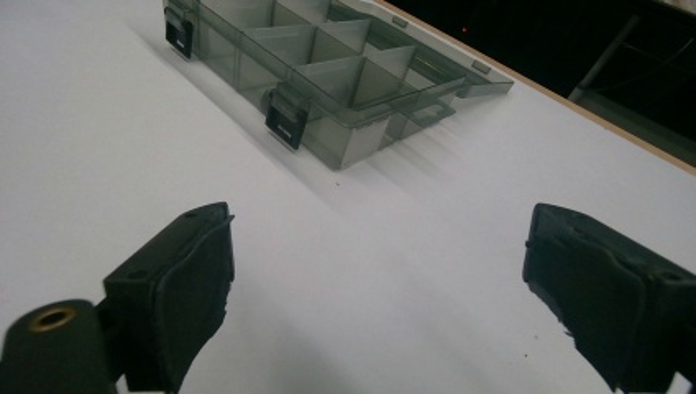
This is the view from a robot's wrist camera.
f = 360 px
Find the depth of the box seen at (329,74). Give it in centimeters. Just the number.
22.2

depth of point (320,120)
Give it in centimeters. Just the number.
19.4

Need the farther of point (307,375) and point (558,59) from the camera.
point (558,59)

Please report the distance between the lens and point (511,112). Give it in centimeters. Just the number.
34.6

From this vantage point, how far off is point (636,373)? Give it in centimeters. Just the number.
6.3

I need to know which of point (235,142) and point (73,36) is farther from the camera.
point (73,36)

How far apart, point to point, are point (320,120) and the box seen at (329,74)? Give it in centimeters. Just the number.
4.5

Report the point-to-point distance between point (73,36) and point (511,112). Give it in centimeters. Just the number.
36.2

